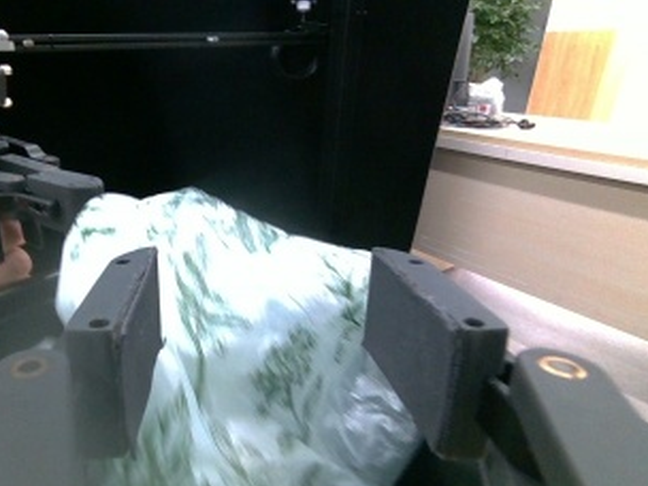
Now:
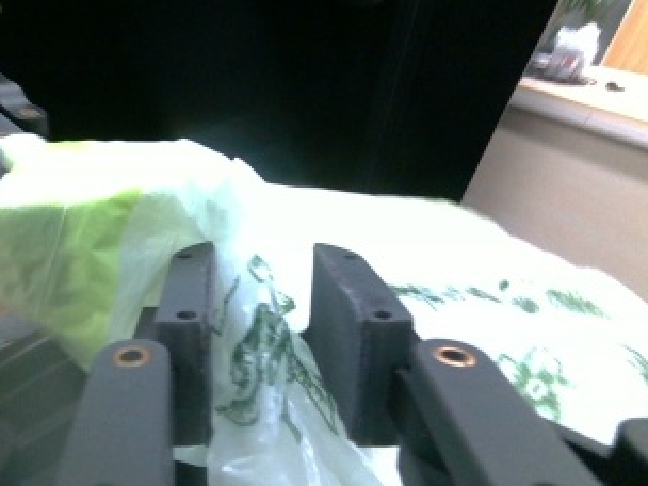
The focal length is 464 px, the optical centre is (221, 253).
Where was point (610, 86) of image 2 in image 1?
[522, 123]
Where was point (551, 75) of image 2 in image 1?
[470, 121]
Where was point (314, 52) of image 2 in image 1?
[260, 121]
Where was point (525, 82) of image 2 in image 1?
[448, 129]
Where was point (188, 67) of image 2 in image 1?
[147, 144]
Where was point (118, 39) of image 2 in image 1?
[80, 125]
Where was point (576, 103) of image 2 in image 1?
[496, 139]
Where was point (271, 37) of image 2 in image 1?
[219, 112]
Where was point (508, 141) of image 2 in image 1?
[446, 180]
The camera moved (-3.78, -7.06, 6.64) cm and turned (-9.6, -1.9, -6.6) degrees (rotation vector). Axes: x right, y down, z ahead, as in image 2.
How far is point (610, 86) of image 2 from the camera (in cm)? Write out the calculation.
In image 1: (522, 123)
Lens distortion: small
Without the rotation = (522, 123) rotated by (9.6, 1.9, 6.6) degrees = (582, 71)
Parallax in x = 582 - 610 = -28 px
Pixels from centre = 582 - 221 = 361 px
Depth = (focal length · move right - pixels from centre · move ahead) / parallax = (464 · (-3.78) - 361 · 6.64) / (-28) = (-1753.92 - 2397.04) / (-28) = -4150.96 / (-28) = 148.2 cm
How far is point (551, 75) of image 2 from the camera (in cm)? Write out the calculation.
In image 1: (470, 121)
Lens distortion: small
Without the rotation = (470, 121) rotated by (9.6, 1.9, 6.6) degrees = (526, 62)
Parallax in x = 526 - 551 = -25 px
Pixels from centre = 526 - 221 = 305 px
Depth = (focal length · move right - pixels from centre · move ahead) / parallax = (464 · (-3.78) - 305 · 6.64) / (-25) = (-1753.92 - 2025.2) / (-25) = -3779.12 / (-25) = 151.2 cm
